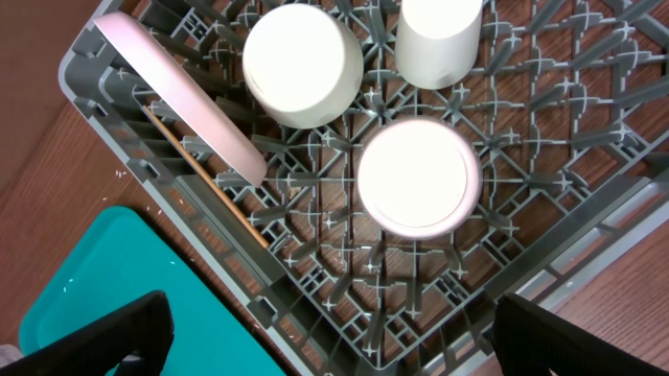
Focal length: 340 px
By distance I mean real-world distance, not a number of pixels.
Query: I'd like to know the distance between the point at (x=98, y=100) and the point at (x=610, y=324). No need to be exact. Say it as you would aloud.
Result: Sixty centimetres
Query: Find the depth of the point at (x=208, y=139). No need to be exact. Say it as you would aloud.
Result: Twenty-three centimetres
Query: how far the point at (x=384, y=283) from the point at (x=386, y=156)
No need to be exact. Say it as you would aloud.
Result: Sixteen centimetres
